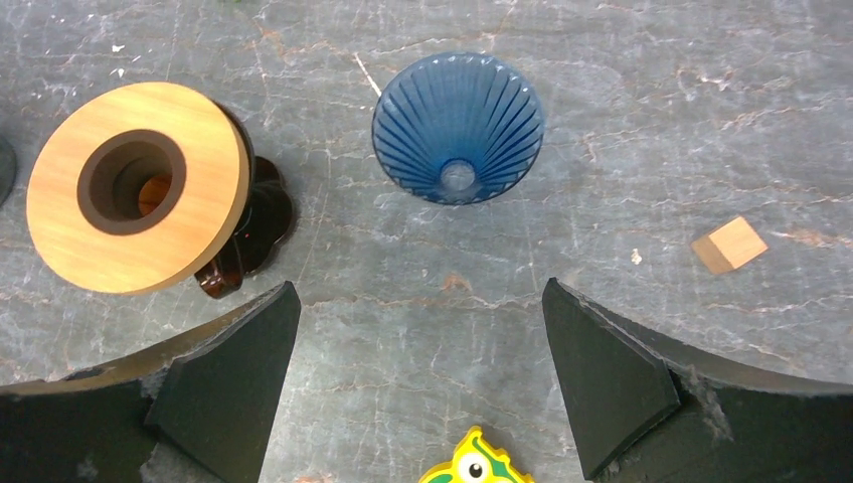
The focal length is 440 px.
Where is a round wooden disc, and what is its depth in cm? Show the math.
Location: (152, 131)
Endpoints: (56, 272), (219, 109)
Size in the image = sqrt((219 - 56)^2 + (272 - 109)^2) = 231 px
Actual size ≈ 11.9 cm
Distance from the camera = focal length * actual size / size in the image = 440 * 11.9 / 231 = 22.7 cm
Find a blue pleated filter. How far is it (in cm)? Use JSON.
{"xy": [457, 115], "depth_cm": 28.0}
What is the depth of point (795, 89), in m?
0.313
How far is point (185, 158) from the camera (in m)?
0.232
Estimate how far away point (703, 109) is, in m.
0.315
